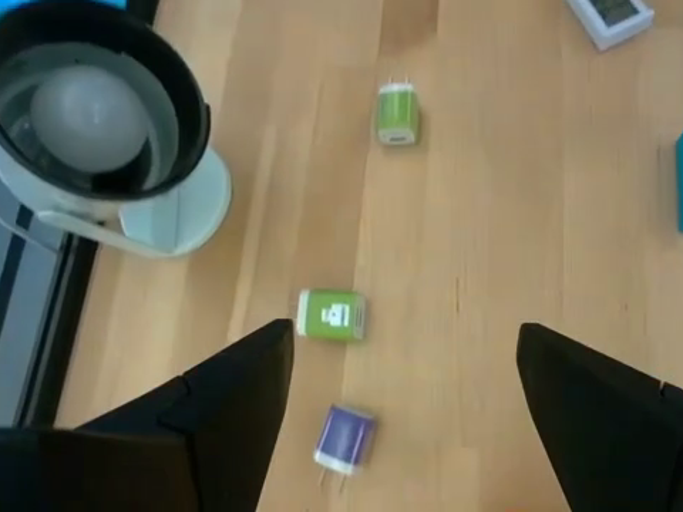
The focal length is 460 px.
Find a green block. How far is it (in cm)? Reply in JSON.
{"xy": [330, 307], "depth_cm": 29.6}
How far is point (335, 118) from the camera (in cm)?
37.2
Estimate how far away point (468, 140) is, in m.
0.34
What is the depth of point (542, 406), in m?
0.09
